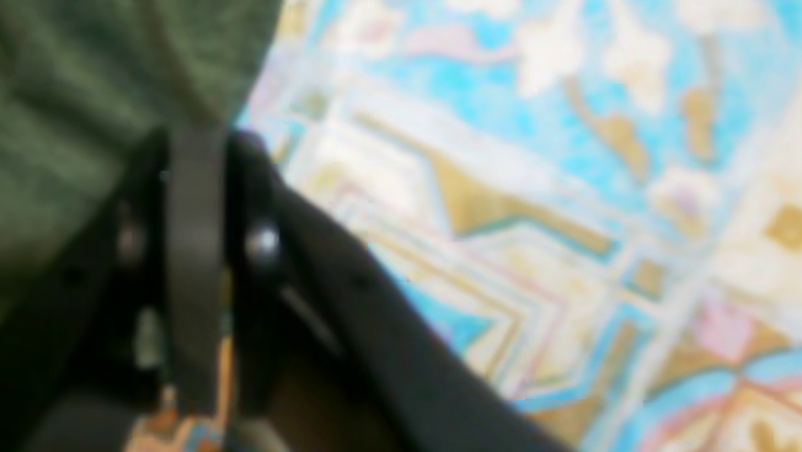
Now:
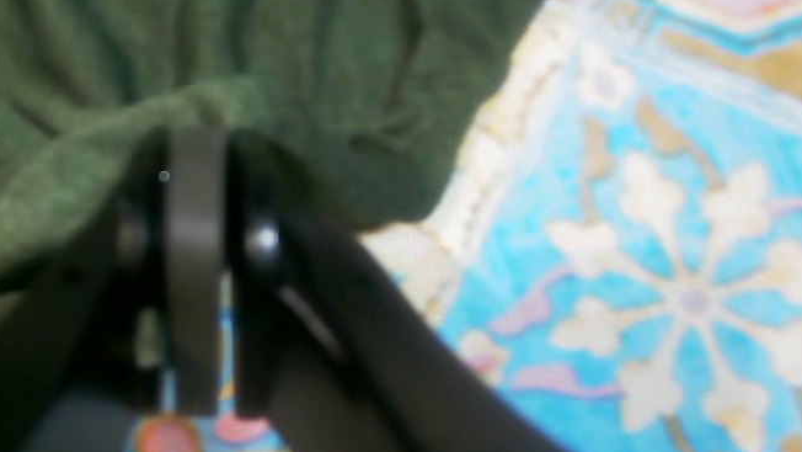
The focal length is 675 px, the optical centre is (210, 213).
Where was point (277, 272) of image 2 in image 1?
on the gripper
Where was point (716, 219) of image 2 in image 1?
out of view
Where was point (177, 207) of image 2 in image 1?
on the gripper
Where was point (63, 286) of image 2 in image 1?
on the gripper
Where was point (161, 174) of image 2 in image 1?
on the gripper
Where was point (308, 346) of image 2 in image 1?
on the gripper
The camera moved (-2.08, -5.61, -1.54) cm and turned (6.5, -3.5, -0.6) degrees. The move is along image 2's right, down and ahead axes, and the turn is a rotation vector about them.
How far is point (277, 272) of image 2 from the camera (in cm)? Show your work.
In image 1: it moves with the camera, so can't triangulate
Depth by eye ≈ 8.8 cm
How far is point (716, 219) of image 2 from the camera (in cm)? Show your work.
In image 1: out of view, so can't triangulate
Depth by eye ≈ 15.0 cm
